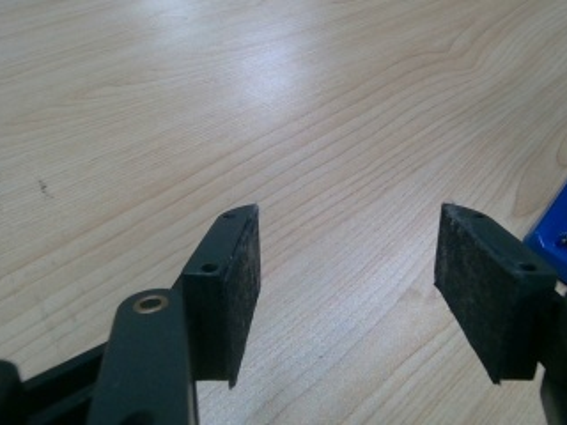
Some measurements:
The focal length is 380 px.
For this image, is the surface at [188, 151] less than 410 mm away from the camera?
yep
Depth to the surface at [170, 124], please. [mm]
234 mm
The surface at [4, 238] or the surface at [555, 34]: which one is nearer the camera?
the surface at [4, 238]
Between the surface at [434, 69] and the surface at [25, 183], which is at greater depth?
the surface at [434, 69]
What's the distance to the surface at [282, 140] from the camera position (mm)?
227 mm
